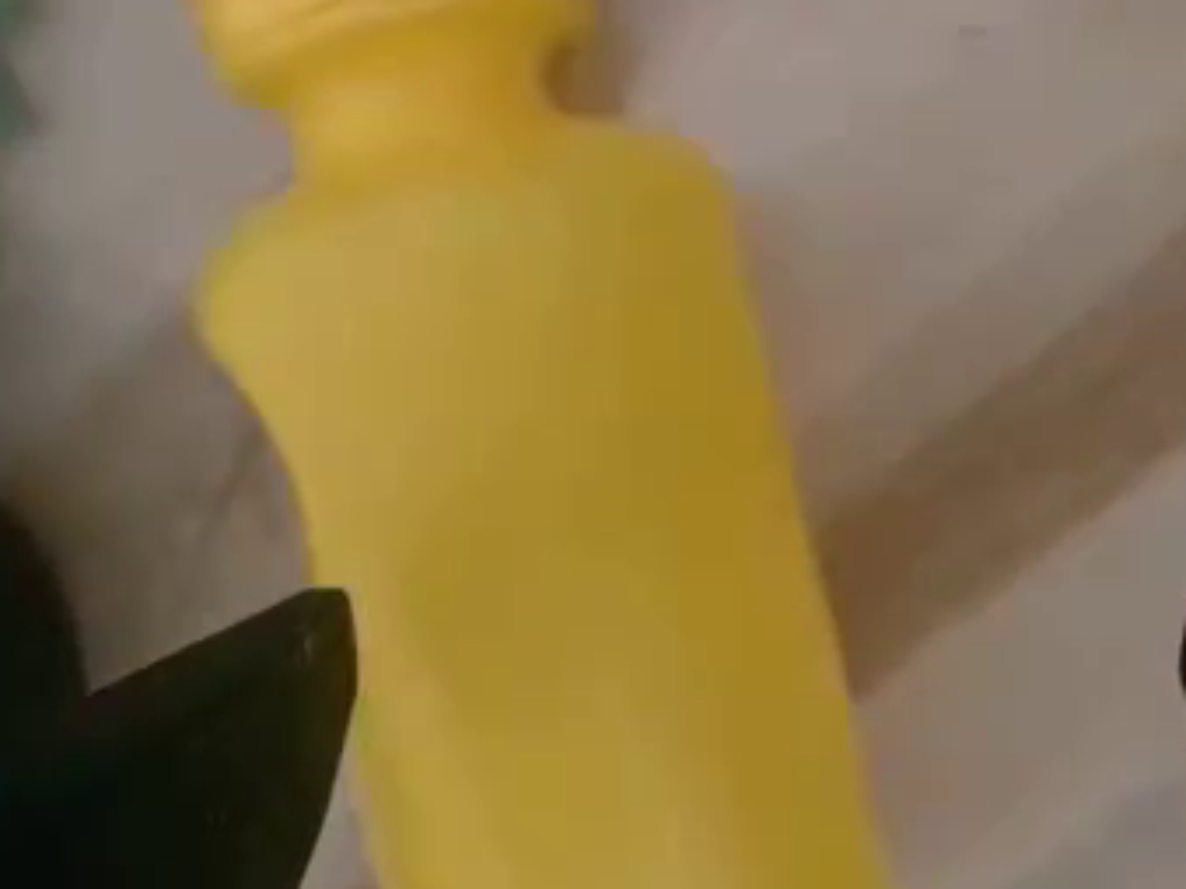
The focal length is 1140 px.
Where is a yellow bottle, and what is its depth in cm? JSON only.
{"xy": [481, 327], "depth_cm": 12.9}
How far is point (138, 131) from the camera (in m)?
0.190
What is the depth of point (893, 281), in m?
0.182
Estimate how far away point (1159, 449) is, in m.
0.182
